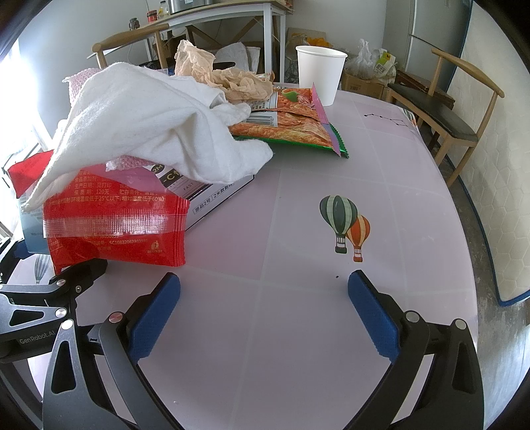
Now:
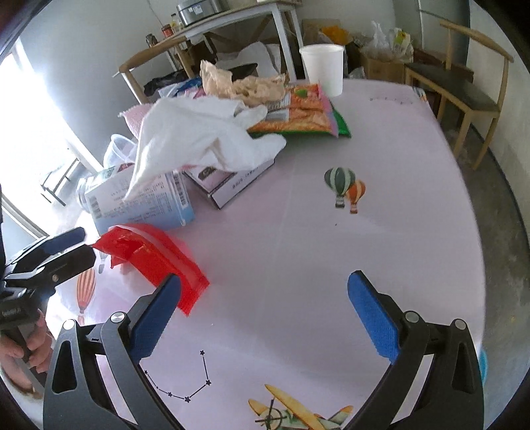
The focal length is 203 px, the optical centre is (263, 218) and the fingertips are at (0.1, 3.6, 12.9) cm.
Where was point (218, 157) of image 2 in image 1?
[187, 152]
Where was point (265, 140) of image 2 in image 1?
[249, 146]
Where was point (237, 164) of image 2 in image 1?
[211, 171]
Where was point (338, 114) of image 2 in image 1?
[333, 127]
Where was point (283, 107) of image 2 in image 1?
[269, 110]
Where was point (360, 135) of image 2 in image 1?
[355, 156]
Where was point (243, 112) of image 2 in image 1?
[223, 106]
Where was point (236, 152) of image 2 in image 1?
[212, 151]
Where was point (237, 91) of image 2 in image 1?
[215, 81]
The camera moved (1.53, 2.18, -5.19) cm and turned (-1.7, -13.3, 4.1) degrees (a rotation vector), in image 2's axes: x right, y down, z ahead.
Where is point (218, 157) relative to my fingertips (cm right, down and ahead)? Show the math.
In image 1: (187, 152)
Lens distortion: too large to triangulate
Estimated depth ≈ 14.5 cm
Right of the camera ≈ -3.4 cm
Down from the camera ≈ -4.6 cm
Offset = (right, down, depth) - fingertips = (-3.4, -4.6, 14.5) - (0.1, 3.6, 12.9) = (-3.5, -8.2, 1.6) cm
Between the fingers? no
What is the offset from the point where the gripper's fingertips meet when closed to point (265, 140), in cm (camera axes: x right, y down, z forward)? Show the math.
In image 1: (249, 146)
Lens distortion: small
Without the rotation = (249, 146) rotated by (1.7, 13.3, -4.1) degrees = (291, 138)
Disparity in x = 291 - 265 = 26 px
Pixels from centre = 291 - 263 = 28 px
Depth = (focal length * move right - pixels from centre * move ahead) / disparity = (203 * 1.53 - 28 * (-5.19)) / 26 = (310.59 - (-145.32)) / 26 = 455.91 / 26 = 17.5 cm
Right of the camera ≈ 0.2 cm
Down from the camera ≈ -7.1 cm
Offset = (right, down, depth) - fingertips = (0.2, -7.1, 17.5) - (0.1, 3.6, 12.9) = (0.1, -10.7, 4.6) cm
Between the fingers? no
